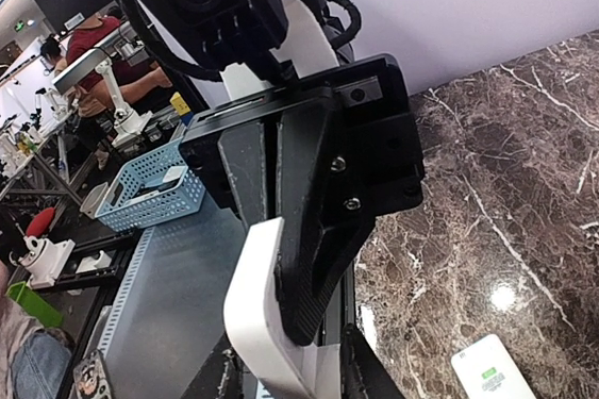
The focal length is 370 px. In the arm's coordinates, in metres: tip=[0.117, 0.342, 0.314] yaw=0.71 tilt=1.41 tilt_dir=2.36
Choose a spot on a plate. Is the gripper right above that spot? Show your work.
Plate: pixel (256, 314)
Where the gripper would land: (291, 340)
Offset right in the picture ~ 0.007 m (measured parallel to the ground, though from here the point appears left of the landing spot)
Offset up in the picture ~ -0.009 m (measured parallel to the ground, though from here the point appears above the landing spot)
Picture right, in the arm's axes = (cos(yaw), sin(yaw)) = (cos(0.71), sin(0.71)) = (0.758, 0.652)
Picture up, in the arm's axes = (-sin(yaw), cos(yaw)) = (-0.652, 0.758)
Move = offset right * picture right + offset up * picture up = 0.007 * (0.758, 0.652) + (-0.009) * (-0.652, 0.758) = (0.011, -0.002) m
Goal = tip + move = (0.117, 0.342) + (0.011, -0.002) = (0.128, 0.340) m
Distance to move = sqrt(0.011**2 + (-0.002)**2) = 0.011 m
Lined up (within 0.02 m)? 0.011 < 0.02, so yes
